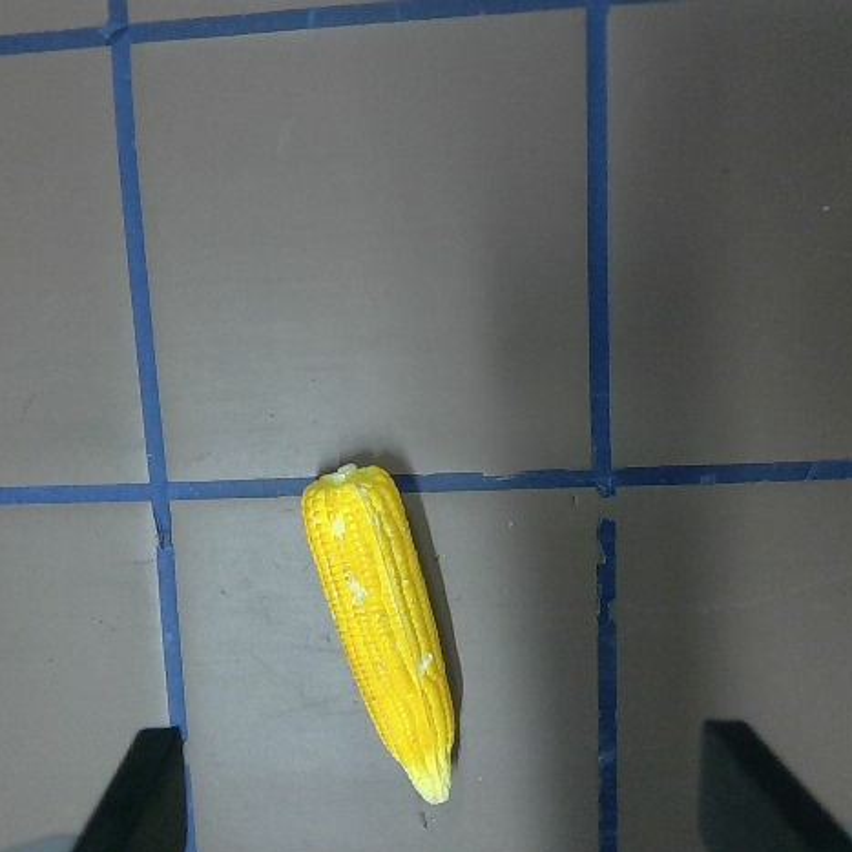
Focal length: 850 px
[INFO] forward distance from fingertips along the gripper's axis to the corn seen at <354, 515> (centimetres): 24.1
